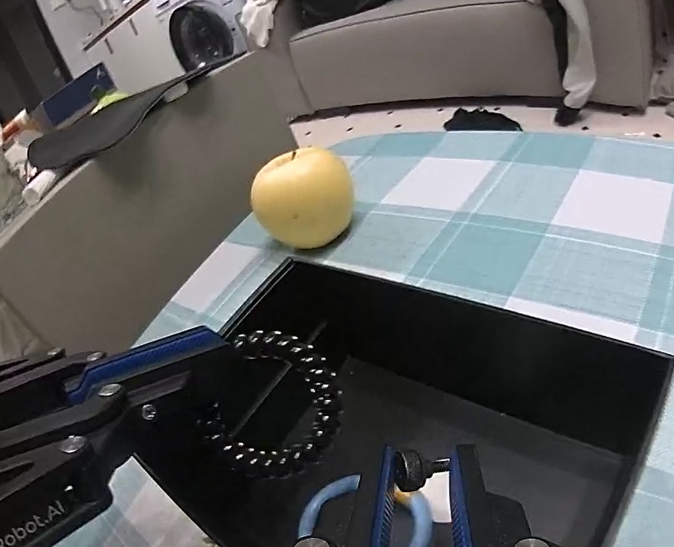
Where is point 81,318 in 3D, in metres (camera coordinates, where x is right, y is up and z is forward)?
(-0.239, -0.033, 0.391)

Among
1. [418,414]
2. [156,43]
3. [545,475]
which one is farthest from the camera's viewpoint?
[156,43]

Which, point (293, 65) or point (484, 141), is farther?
point (293, 65)

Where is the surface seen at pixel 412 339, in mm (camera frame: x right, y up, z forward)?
(33, -29, 203)

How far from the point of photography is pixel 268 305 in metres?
0.218

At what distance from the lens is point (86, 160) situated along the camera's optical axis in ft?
1.269

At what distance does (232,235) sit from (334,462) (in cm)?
27.4

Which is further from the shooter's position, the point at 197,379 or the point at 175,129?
the point at 175,129

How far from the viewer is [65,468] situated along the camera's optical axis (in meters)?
0.090

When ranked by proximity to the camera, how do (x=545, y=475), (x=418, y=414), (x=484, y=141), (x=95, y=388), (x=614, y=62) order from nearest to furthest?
(x=95, y=388) < (x=545, y=475) < (x=418, y=414) < (x=484, y=141) < (x=614, y=62)

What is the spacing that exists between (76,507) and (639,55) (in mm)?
1313

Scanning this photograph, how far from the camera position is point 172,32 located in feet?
6.592

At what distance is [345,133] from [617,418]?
4.810 feet

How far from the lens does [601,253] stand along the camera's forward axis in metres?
0.250

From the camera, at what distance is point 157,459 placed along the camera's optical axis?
0.548 feet

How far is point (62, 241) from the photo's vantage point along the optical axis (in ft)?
1.210

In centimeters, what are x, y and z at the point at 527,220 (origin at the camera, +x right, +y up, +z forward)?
(12.7, 3.8, 29.7)

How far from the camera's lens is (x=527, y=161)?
35.5 cm

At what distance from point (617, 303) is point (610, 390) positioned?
0.101 meters

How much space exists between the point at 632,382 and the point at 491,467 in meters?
0.077

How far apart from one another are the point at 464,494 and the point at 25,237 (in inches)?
15.90

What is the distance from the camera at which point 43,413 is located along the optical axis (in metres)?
0.143

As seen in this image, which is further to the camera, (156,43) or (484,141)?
(156,43)
